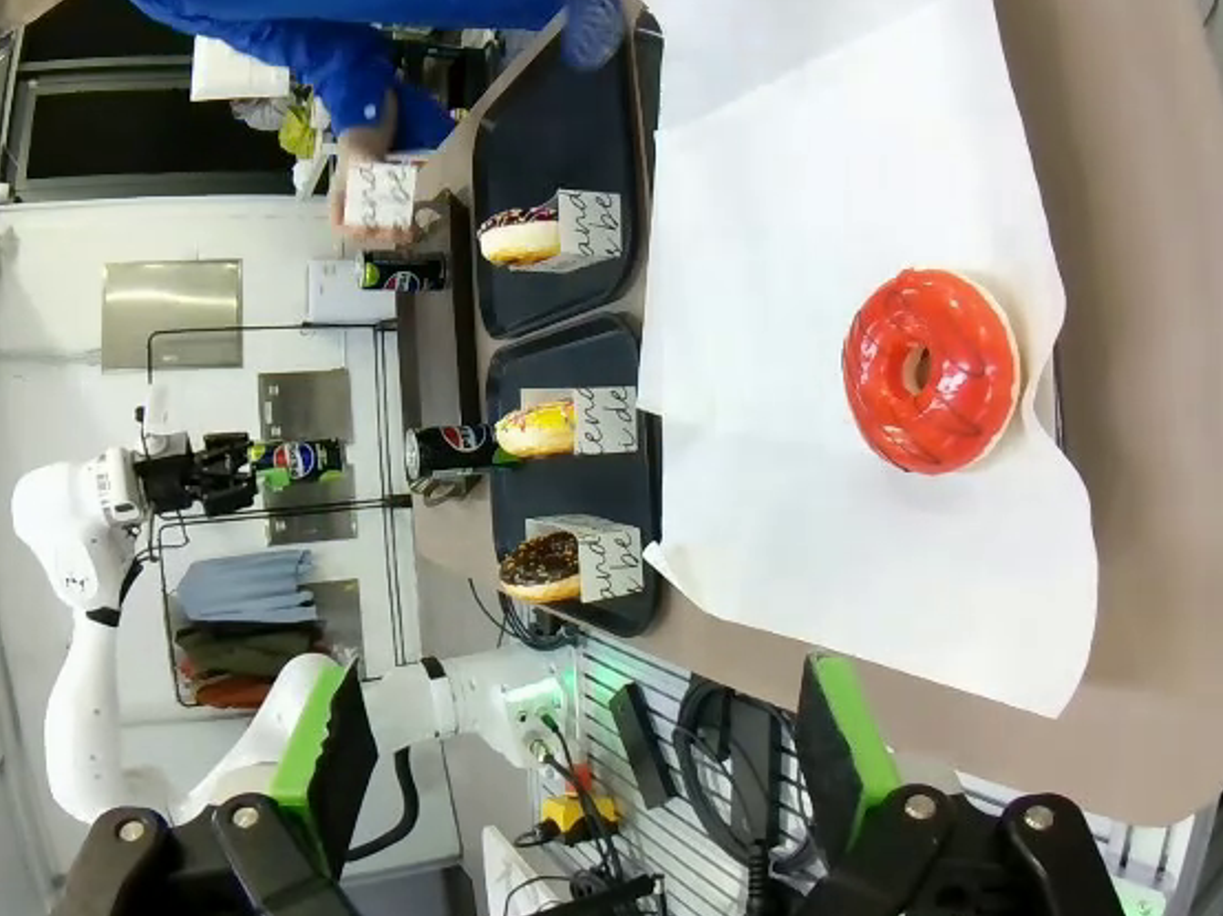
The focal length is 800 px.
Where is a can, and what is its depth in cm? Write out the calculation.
Location: (380, 270)
Endpoints: (358, 273), (444, 273)
Apparent size = 444 − 358 = 86 px
Physical size ≈ 11.3 cm
Depth = focal length × physical size ÷ apparent size = 800 × 11.3 ÷ 86 = 105.1 cm
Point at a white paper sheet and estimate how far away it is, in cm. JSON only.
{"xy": [842, 144], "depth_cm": 39.0}
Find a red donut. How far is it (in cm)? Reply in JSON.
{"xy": [930, 360], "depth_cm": 31.9}
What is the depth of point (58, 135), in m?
4.07
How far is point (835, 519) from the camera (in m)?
0.41
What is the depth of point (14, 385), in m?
3.95
